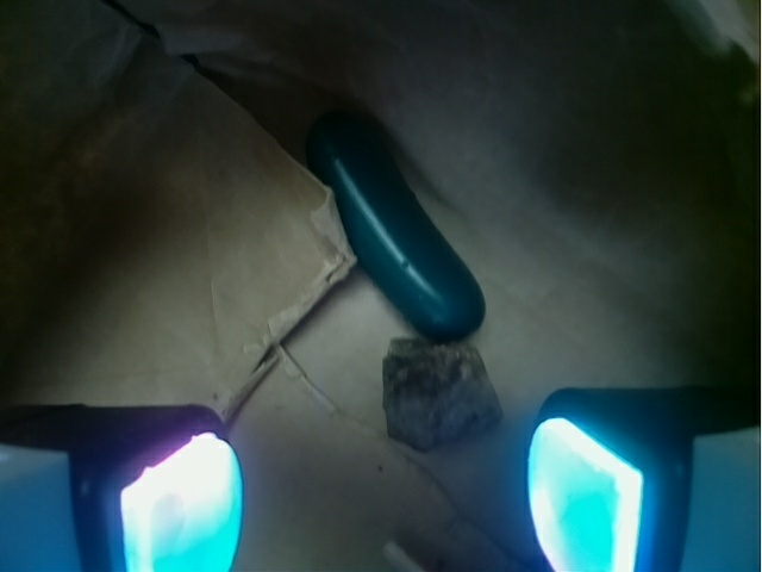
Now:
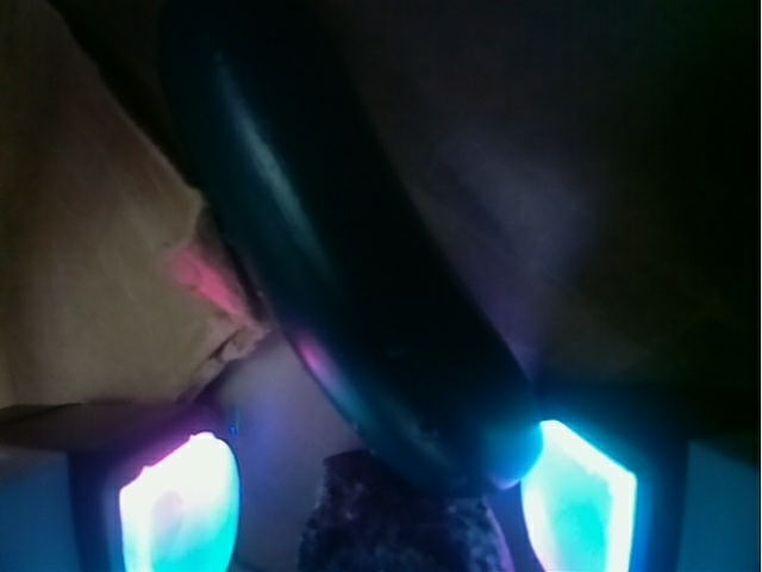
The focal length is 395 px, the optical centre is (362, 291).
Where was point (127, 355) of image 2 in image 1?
[277, 290]
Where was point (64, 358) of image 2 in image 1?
[240, 294]
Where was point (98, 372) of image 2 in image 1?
[259, 300]
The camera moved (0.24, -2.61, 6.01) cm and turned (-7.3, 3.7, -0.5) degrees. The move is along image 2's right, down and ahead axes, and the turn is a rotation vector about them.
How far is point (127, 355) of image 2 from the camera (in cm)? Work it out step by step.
Match in image 1: (277, 290)
Lens distortion: small
Corrected for the turn = (277, 290) rotated by (7.3, -3.7, 0.5) degrees = (249, 238)
Disparity in x = 249 − 127 = 122 px
Pixels from centre = 249 − 362 = -113 px
Depth = (focal length × move right − pixels from centre × move ahead) / disparity = (395 × 0.24 − (-113) × 6.01) / 122 = (94.8 − (-679.13)) / 122 = 773.93 / 122 = 6.3 cm
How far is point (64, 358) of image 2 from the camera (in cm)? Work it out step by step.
Match in image 1: (240, 294)
Lens distortion: too large to triangulate
Depth ≈ 6.2 cm
